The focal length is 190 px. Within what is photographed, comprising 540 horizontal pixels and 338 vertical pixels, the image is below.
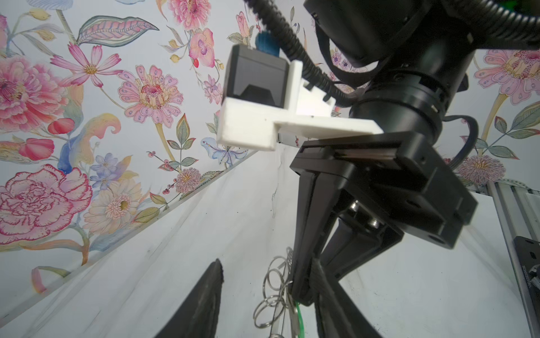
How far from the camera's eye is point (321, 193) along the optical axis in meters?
0.118

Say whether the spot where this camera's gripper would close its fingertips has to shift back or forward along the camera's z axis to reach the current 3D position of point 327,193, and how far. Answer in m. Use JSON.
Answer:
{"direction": "forward", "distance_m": 0.019}

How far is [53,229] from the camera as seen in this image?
0.397 meters

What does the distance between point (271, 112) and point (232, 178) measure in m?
0.586

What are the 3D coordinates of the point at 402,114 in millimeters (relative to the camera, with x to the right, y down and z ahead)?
(86, -30, 120)

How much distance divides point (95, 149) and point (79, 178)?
0.064 metres

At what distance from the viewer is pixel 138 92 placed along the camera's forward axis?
45.9cm

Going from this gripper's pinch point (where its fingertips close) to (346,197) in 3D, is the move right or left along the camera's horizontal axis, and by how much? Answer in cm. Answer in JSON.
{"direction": "right", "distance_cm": 4.8}

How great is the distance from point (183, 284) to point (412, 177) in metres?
0.426

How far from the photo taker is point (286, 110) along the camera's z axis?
0.319 feet

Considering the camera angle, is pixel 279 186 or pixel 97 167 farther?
pixel 279 186

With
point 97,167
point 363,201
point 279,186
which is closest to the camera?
point 363,201

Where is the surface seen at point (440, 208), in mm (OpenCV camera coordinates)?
(85, 20, 93)

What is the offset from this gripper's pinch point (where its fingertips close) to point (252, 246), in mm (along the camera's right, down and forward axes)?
(-31, 124, 336)

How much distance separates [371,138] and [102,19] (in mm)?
545

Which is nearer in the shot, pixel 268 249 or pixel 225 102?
pixel 225 102

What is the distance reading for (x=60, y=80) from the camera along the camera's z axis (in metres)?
0.357

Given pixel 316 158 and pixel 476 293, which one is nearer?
pixel 316 158

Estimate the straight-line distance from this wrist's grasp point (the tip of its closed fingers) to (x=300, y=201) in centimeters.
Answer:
5.6

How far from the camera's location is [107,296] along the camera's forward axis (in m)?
0.368

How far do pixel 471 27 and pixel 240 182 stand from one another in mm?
578

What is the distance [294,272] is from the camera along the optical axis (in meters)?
0.125

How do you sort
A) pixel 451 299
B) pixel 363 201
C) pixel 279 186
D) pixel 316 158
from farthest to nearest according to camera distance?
1. pixel 279 186
2. pixel 451 299
3. pixel 316 158
4. pixel 363 201

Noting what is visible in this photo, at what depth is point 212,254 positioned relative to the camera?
0.423m

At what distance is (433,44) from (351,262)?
0.145m

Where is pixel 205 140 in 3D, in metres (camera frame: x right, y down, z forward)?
(-0.207, -0.074, 0.641)

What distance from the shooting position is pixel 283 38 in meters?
0.098
